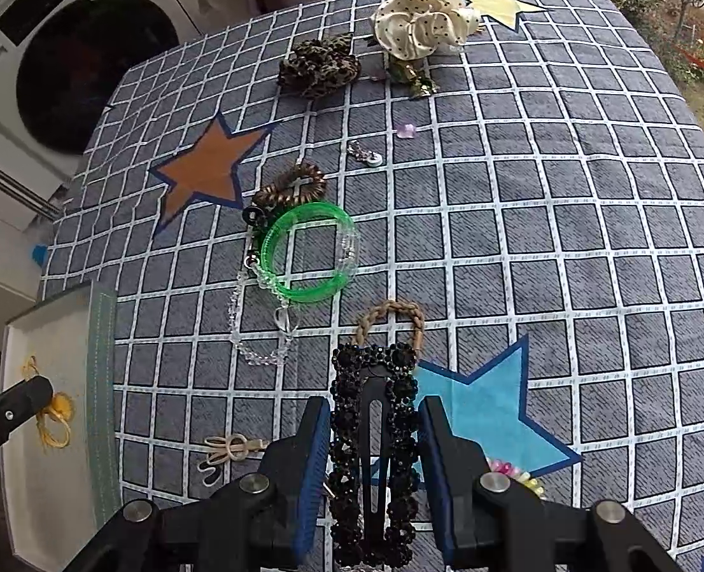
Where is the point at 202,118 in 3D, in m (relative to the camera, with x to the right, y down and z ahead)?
(-0.178, -0.199, 0.410)

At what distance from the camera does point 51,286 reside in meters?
0.389

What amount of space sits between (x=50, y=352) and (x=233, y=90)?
1.224ft

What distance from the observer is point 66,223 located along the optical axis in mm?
417

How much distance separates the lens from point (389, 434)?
11.0cm

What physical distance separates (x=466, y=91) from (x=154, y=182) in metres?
0.341

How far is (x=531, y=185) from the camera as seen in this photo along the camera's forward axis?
26.8 centimetres

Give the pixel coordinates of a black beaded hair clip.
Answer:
(375, 450)

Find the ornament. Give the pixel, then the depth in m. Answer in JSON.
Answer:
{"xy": [54, 418], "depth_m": 0.187}

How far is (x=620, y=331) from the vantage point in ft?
0.708

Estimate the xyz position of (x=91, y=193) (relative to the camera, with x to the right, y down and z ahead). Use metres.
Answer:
(-0.339, -0.126, 0.420)

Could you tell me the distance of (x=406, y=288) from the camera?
267 millimetres

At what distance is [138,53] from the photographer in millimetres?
834

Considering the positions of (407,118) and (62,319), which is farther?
(62,319)

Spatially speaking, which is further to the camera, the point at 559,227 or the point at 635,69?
the point at 635,69

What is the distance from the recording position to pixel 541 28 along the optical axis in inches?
13.21

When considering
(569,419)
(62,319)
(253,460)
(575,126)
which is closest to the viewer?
(569,419)

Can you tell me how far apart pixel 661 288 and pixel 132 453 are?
442 millimetres

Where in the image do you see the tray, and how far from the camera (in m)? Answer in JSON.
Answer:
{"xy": [57, 335], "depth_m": 0.353}

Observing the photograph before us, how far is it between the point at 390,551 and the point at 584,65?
0.434m
